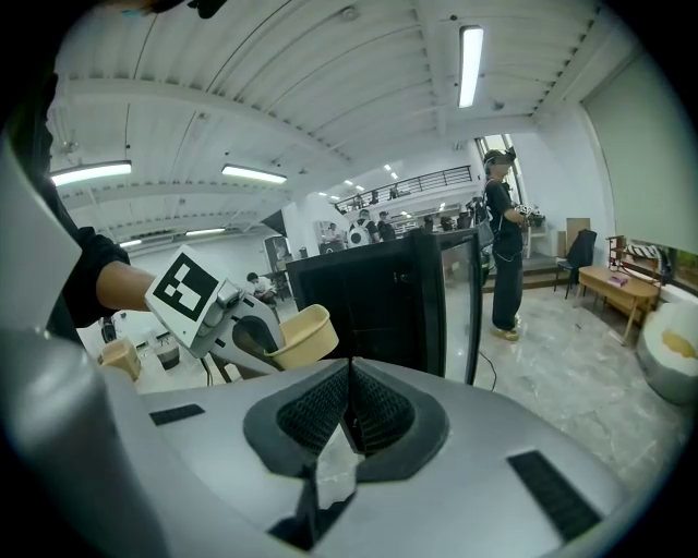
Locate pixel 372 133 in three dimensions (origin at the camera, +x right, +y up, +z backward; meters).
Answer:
(0.388, 2.479, -2.299)

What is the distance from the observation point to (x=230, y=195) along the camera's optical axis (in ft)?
10.18

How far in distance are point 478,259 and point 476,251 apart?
33mm

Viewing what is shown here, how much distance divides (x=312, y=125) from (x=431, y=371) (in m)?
2.97

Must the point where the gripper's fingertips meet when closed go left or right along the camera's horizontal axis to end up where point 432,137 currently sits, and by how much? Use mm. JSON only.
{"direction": "right", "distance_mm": 1651}

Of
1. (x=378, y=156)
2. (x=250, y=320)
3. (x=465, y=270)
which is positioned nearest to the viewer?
(x=250, y=320)

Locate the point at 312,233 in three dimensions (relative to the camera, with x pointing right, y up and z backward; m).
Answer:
(-1.015, 1.169, -4.317)

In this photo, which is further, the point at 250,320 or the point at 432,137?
the point at 432,137

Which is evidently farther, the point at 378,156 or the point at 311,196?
the point at 311,196

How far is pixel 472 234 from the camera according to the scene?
477 millimetres

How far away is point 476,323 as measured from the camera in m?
0.56

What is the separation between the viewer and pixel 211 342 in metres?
0.15

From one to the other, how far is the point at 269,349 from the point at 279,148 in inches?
123.42

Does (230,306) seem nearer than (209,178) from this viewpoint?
Yes

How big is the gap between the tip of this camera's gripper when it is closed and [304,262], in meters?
0.38

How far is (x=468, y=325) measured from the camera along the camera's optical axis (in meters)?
0.56

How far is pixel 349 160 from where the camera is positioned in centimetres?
311.4

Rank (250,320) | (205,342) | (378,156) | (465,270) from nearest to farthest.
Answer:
(205,342) → (250,320) → (465,270) → (378,156)

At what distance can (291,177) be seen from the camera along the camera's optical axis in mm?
3217

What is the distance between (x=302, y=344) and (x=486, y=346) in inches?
68.11

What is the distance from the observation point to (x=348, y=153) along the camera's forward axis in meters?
2.80

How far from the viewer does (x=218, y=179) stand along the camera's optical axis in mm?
2372

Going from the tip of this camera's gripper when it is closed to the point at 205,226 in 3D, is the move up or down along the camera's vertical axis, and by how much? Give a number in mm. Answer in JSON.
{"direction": "up", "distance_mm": 1547}

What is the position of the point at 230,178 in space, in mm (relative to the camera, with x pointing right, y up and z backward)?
(-2325, 1927, -2509)

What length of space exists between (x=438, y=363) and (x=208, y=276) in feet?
1.58

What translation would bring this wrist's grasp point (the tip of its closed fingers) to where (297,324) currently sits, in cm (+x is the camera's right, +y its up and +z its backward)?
(-9.8, -4.2, -20.6)

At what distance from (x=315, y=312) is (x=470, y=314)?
1.957 ft
